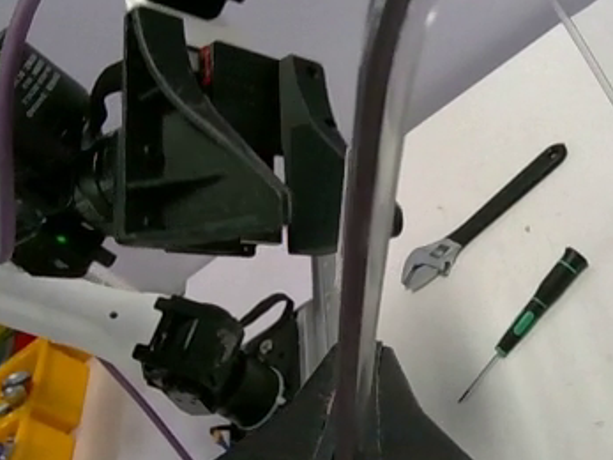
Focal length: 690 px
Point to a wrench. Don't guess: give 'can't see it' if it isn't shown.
(484, 223)
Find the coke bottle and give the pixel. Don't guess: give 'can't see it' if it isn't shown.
can't see it
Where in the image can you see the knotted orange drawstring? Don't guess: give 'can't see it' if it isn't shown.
can't see it
